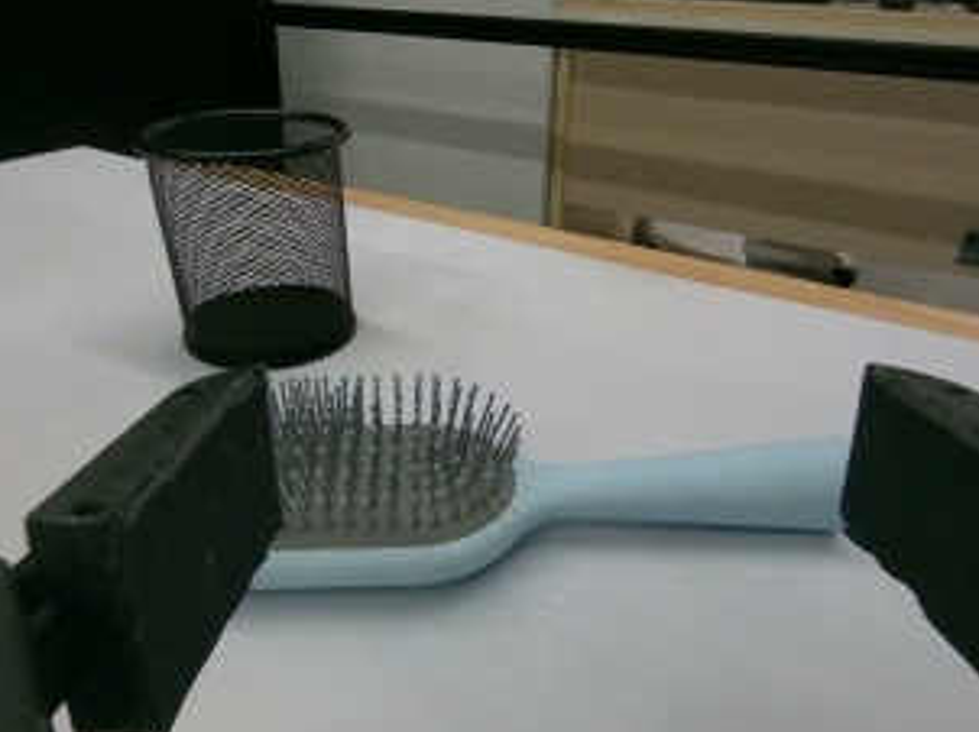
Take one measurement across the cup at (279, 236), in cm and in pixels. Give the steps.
True span ≈ 7.5 cm
Opposite edges: (167, 241), (345, 234)
Apparent span = √((345 − 167)² + (241 − 234)²) = 178 px
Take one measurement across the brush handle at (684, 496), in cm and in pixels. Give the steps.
True span ≈ 2.2 cm
Opposite edges: (684, 455), (684, 523)
Apparent span = 523 − 455 = 68 px
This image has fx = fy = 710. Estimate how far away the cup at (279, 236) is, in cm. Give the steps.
Distance = focal length × true span / apparent span = 710 × 7.5 / 178 = 29.9 cm
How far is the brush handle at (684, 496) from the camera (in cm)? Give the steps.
Distance = focal length × true span / apparent span = 710 × 2.2 / 68 = 23.0 cm
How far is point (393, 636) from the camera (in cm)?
19.4
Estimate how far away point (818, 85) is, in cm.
123.9
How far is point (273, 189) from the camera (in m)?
0.28
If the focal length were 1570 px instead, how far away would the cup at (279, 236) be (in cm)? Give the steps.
Distance = focal length × true span / apparent span = 1570 × 7.5 / 178 = 66.2 cm
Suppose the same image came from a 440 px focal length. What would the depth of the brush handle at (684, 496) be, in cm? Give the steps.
Distance = focal length × true span / apparent span = 440 × 2.2 / 68 = 14.2 cm
